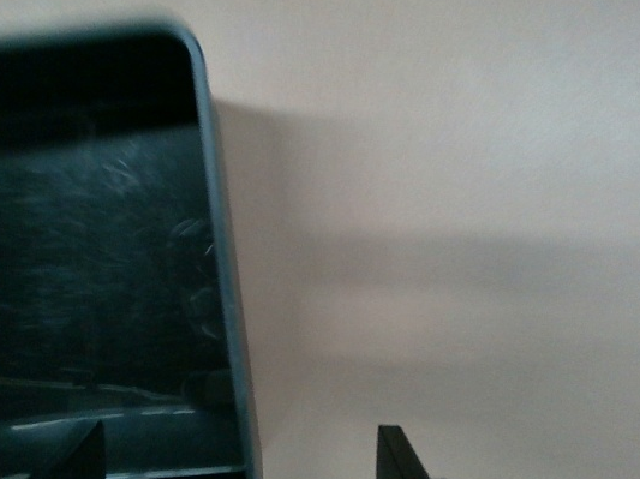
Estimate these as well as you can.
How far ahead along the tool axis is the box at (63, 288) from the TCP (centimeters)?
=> 10.1 centimeters
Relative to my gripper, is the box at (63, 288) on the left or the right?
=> left
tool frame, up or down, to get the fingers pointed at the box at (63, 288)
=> up
